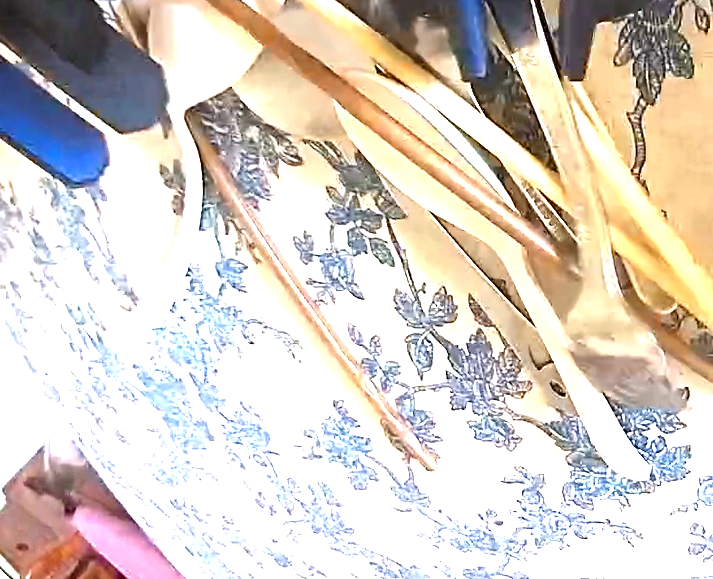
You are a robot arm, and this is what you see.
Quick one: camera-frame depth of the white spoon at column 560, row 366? Approx. 16.4 centimetres
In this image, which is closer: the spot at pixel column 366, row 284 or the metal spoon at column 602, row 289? The metal spoon at column 602, row 289
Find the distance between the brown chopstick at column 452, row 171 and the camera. Approx. 13.9 centimetres
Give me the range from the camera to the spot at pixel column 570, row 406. Approx. 18.2 centimetres
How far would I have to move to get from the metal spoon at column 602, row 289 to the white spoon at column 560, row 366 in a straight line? Approx. 3.3 centimetres
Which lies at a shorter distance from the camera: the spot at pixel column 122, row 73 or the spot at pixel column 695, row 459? The spot at pixel column 122, row 73
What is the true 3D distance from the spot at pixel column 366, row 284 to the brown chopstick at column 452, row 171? Approx. 6.5 centimetres
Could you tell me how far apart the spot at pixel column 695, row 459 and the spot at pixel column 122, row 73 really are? Approx. 19.9 centimetres
